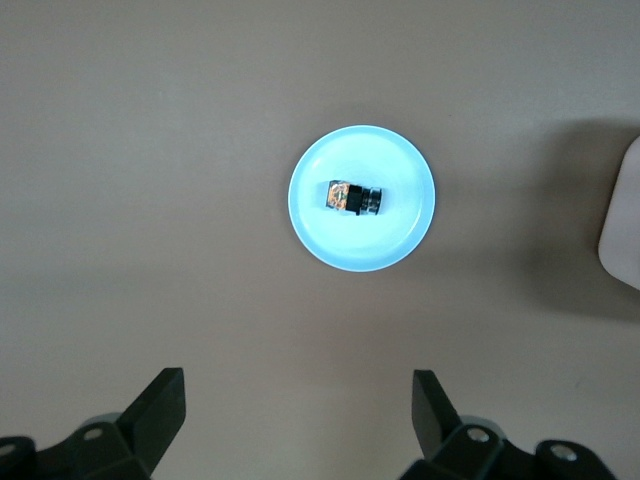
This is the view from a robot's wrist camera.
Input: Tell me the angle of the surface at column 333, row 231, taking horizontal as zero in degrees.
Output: 1
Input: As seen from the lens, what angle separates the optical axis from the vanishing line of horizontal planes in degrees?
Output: 78
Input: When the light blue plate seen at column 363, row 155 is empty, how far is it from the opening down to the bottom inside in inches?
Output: 0.5
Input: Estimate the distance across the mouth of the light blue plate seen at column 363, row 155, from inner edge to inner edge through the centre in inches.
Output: 6.9
